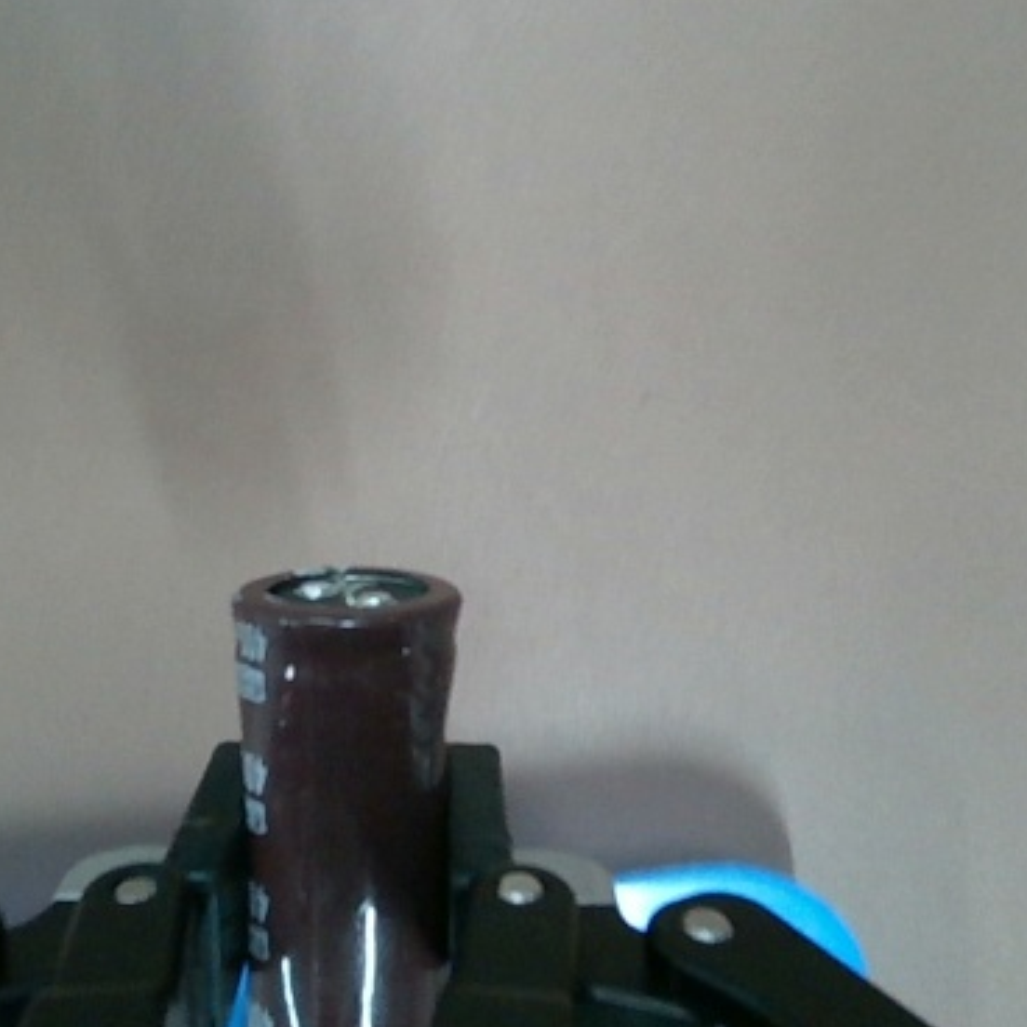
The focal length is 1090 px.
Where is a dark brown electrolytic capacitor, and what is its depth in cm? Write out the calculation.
Pixel: (347, 648)
Edge pixels: (249, 831), (445, 831)
Span in the image = 445 - 249 = 196 px
True span ~ 2.4 cm
Distance = focal length * true span / span in the image = 1090 * 2.4 / 196 = 13.3 cm
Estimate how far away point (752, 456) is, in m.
0.25
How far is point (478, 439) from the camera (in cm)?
25.0
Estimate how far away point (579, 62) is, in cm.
23.8
